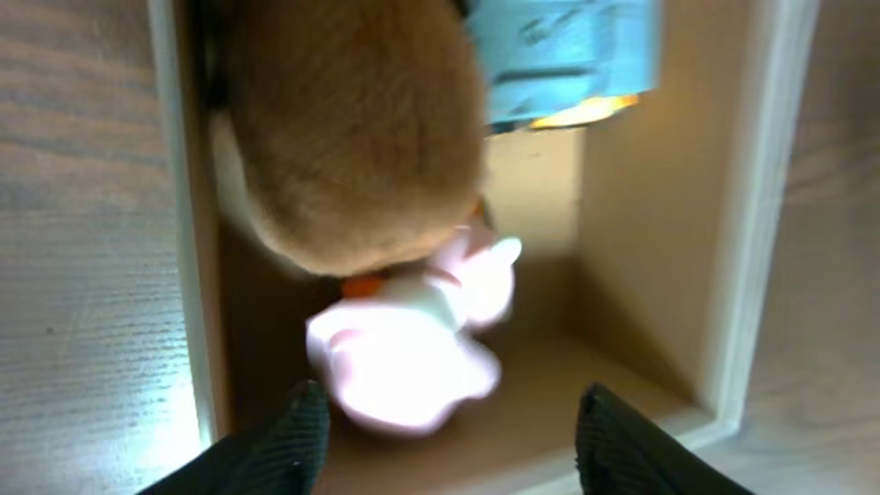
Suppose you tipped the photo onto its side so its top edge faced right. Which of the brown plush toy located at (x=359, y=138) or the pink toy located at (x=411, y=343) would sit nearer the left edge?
the pink toy

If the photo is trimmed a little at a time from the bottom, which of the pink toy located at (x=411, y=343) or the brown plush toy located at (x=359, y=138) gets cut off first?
the pink toy

